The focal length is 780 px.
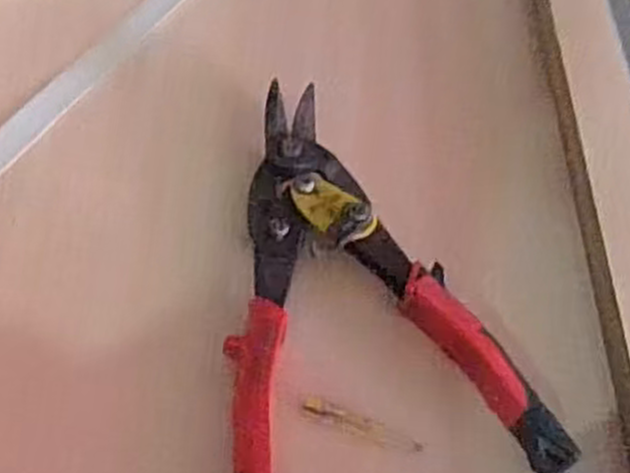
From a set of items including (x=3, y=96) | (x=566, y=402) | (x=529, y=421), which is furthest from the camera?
(x=3, y=96)

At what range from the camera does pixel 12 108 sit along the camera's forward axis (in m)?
0.437

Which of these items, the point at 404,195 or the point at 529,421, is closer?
the point at 529,421

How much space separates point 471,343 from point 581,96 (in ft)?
0.579

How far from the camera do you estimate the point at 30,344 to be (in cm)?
35.4

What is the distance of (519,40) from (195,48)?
7.85 inches

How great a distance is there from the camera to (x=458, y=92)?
47.0 centimetres

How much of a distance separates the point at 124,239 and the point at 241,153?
8.5cm

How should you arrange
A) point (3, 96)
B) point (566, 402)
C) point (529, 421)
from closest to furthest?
point (529, 421) < point (566, 402) < point (3, 96)

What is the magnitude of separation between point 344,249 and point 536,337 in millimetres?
99

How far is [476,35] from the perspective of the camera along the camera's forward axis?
0.502 meters

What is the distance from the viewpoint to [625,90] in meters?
0.449

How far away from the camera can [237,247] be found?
1.281 feet

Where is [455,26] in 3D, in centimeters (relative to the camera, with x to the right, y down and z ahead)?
(8.8, -13.2, 50.5)

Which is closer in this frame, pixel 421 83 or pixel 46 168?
pixel 46 168

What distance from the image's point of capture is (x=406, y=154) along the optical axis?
0.435m

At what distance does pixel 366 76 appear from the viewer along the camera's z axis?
0.472 m

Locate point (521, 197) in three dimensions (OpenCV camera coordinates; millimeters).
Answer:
(107, -20, 420)

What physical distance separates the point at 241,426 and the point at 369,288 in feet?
0.297

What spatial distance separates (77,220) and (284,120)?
0.120 m

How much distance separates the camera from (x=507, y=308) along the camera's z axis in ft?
1.253

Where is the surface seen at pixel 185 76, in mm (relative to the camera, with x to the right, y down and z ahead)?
(-77, -95, 462)

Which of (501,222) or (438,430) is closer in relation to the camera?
(438,430)
